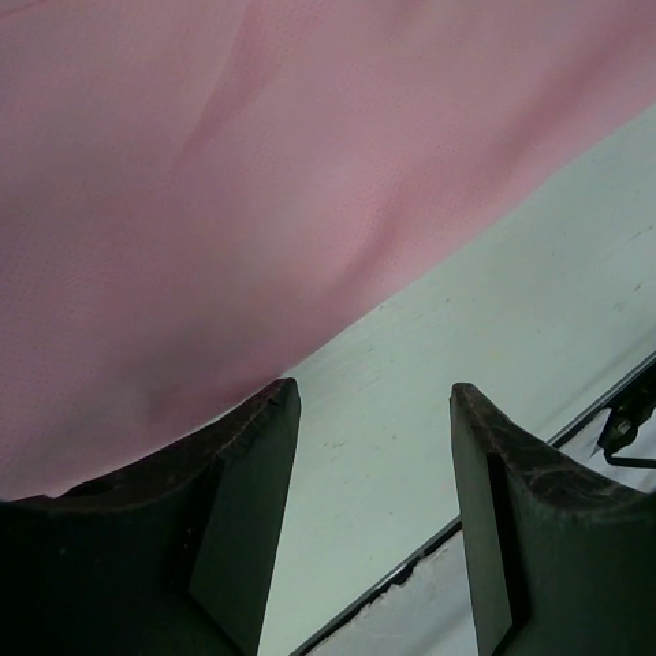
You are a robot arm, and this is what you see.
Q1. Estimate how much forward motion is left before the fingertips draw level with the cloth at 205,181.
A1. 23mm.

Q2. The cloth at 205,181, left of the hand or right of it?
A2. Left.

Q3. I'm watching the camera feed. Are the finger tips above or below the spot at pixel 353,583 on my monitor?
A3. Above.

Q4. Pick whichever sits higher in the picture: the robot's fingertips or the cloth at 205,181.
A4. The cloth at 205,181.

